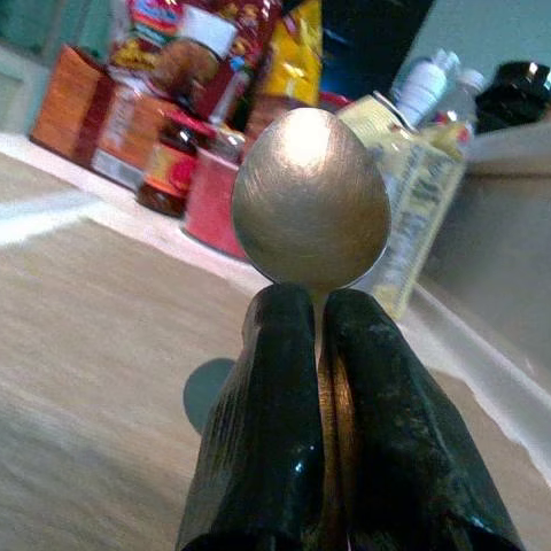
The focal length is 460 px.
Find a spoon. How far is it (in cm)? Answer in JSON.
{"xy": [310, 199], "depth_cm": 12.3}
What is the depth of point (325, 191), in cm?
12.4
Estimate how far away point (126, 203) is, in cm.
49.4
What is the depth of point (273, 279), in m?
0.12
